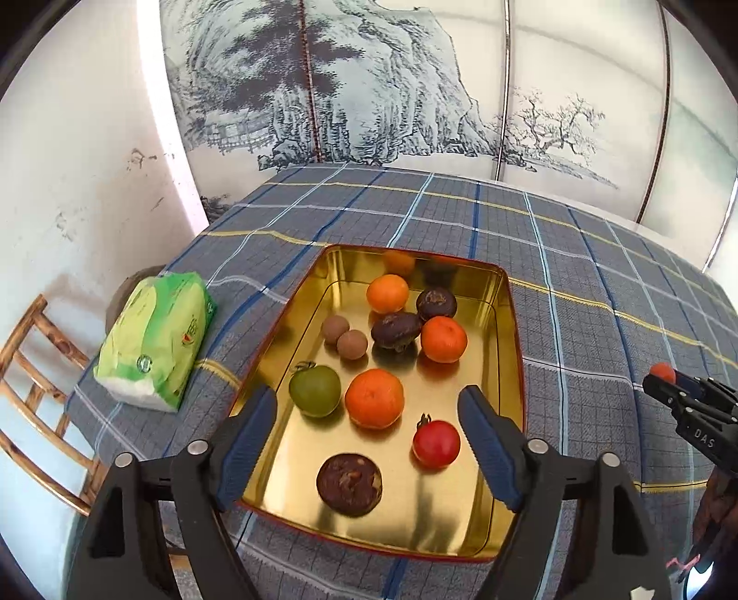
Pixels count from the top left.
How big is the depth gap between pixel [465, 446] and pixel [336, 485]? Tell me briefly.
About 3.6 cm.
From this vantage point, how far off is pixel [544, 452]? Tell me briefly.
I'd say 6.5 cm.
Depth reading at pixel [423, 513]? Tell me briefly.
Maybe 15.1 cm.
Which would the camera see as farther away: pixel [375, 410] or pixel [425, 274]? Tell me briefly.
The farther one is pixel [425, 274].
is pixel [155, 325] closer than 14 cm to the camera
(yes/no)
No
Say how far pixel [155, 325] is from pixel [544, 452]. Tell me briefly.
Around 27.6 cm, point to point.
